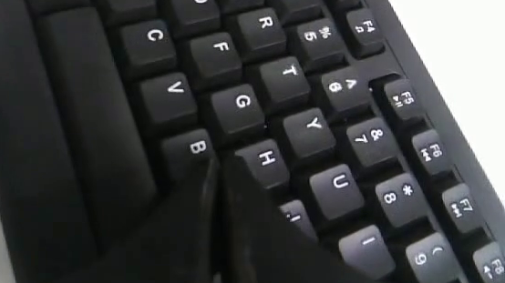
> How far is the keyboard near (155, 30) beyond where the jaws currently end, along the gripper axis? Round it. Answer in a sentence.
The approach-axis offset between the TCP and the keyboard near (155, 30) is 0.04 m.
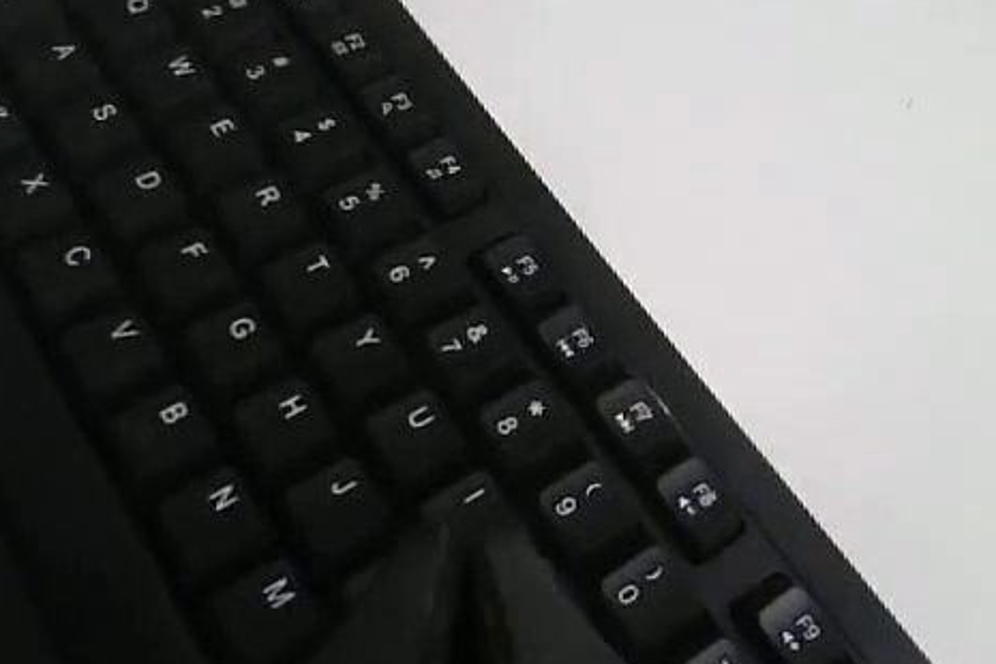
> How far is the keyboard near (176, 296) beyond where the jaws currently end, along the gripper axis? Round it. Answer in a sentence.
The approach-axis offset between the TCP and the keyboard near (176, 296) is 0.09 m.
